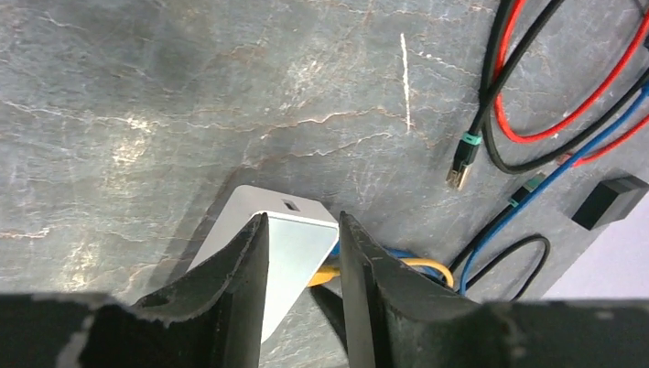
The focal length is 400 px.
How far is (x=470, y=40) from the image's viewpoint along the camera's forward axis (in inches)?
9.14

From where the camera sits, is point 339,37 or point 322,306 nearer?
point 339,37

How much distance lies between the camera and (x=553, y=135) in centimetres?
37.7

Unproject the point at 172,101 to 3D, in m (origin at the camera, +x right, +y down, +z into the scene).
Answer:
(-0.061, -0.033, 0.155)

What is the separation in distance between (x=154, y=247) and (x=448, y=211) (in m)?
0.25

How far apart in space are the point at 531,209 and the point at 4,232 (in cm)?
48.2

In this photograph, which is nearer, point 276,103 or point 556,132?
point 276,103

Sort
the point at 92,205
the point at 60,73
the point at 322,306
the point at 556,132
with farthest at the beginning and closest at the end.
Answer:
the point at 556,132, the point at 322,306, the point at 92,205, the point at 60,73

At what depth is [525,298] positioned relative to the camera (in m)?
0.73

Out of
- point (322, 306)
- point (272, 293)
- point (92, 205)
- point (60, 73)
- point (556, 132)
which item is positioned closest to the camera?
point (60, 73)

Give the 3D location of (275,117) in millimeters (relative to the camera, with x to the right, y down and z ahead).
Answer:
(-24, -32, 188)

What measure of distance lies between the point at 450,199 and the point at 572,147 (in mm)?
167

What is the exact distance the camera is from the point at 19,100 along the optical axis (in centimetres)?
12.6

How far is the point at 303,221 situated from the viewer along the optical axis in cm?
20.6

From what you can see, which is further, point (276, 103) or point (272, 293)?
point (272, 293)

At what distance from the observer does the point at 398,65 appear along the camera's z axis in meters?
0.21

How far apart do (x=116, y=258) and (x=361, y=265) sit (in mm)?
141

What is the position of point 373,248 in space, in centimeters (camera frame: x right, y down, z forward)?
(1.3, 1.7, 10.8)

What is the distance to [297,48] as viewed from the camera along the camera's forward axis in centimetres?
17.2

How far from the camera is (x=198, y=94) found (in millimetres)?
159

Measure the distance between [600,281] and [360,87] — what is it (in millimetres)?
800

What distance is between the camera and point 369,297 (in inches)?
3.05

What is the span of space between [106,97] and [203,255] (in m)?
0.10
